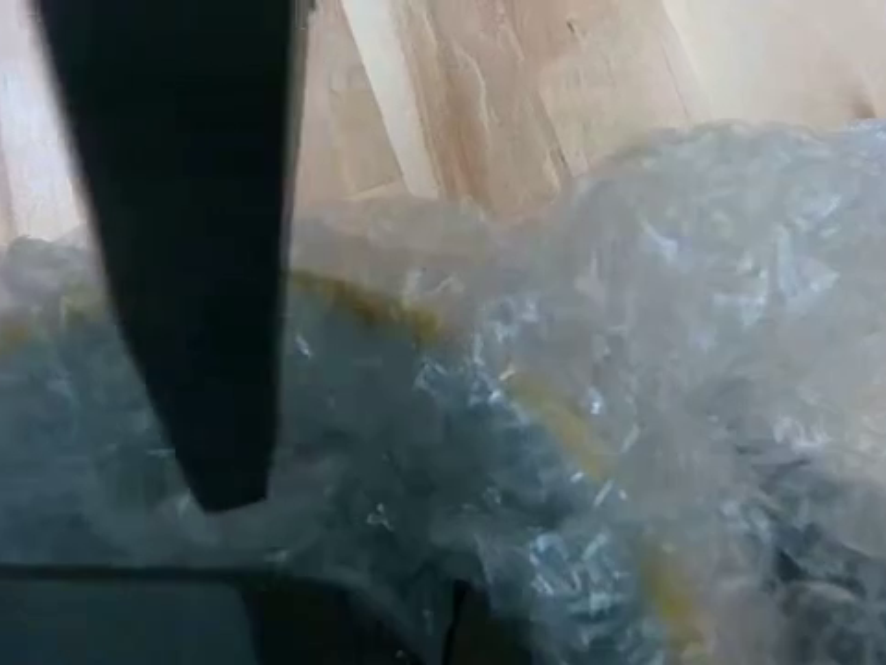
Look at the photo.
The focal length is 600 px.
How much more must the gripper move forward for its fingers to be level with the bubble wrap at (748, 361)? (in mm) 43 mm
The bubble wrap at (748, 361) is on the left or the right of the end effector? right
